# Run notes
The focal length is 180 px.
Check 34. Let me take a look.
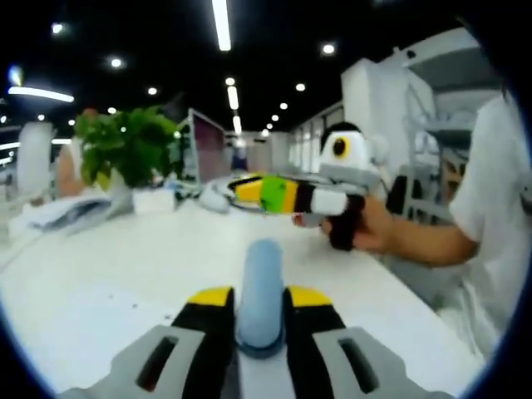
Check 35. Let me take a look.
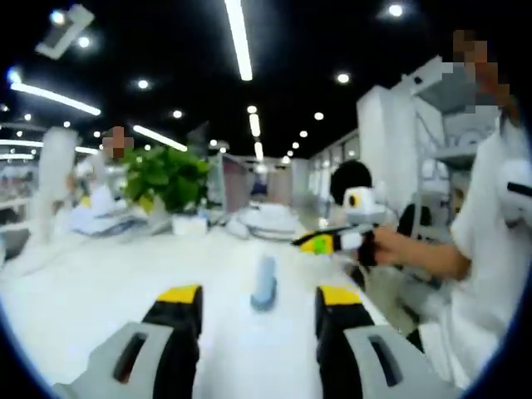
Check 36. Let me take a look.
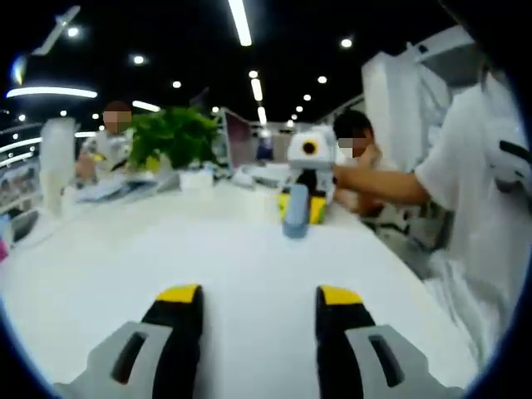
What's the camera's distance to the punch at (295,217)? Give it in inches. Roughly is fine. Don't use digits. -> Eight inches
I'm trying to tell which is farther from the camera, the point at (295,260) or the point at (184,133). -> The point at (184,133)
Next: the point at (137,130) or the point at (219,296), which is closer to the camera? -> The point at (219,296)
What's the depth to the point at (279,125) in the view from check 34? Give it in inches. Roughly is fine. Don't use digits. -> Two hundred fifty-two inches
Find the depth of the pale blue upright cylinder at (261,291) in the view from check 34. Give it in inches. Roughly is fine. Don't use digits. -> Three inches
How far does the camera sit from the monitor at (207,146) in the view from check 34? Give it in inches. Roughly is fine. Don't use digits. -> Twenty-two inches
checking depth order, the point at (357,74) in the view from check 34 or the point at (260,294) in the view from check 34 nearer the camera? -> The point at (260,294) in the view from check 34
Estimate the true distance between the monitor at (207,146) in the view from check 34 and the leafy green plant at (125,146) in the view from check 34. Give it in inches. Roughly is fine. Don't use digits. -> Twelve inches
